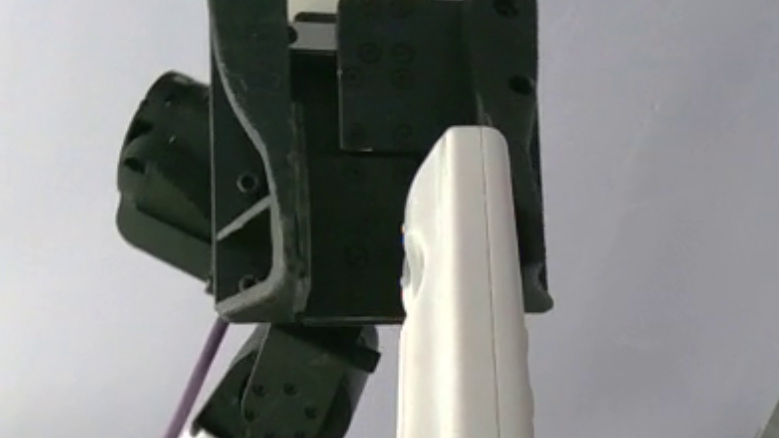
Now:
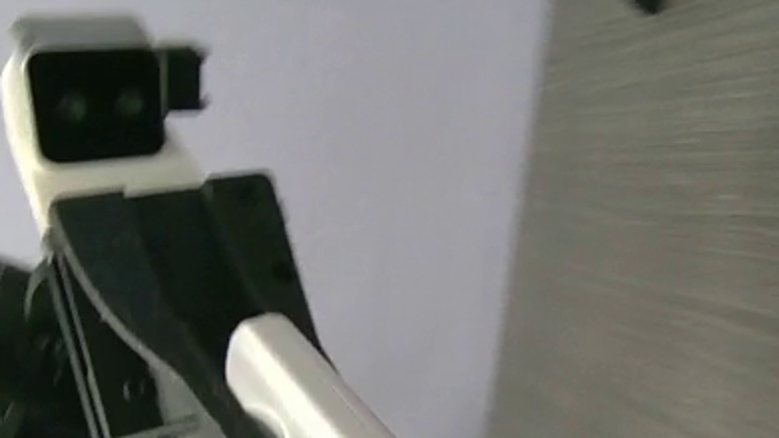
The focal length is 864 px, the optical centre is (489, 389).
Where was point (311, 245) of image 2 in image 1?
[630, 211]
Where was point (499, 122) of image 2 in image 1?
out of view
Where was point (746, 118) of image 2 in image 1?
out of view
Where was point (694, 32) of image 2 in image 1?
out of view
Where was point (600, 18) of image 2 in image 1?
out of view
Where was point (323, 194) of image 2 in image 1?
[658, 162]
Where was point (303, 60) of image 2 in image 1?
[680, 22]
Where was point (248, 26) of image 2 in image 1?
out of view
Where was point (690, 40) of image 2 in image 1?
out of view
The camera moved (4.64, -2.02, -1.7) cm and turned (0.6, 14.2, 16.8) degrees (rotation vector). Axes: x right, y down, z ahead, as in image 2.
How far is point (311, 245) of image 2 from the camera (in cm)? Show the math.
In image 1: (630, 211)
Lens distortion: small
Corrected for the turn = (630, 211) rotated by (-0.6, -14.2, -16.8) degrees = (362, 219)
Shift in x = 362 − 311 = 51 px
Pixels from centre = 362 − 489 = -127 px
Depth = (focal length × move right − pixels from centre × move ahead) / shift = (864 × 4.64 − (-127) × (-1.7)) / 51 = (4008.96 − 215.9) / 51 = 3793.06 / 51 = 74.4 cm
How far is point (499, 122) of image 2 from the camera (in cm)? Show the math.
In image 1: out of view, so can't triangulate
Depth by eye ≈ 75.8 cm
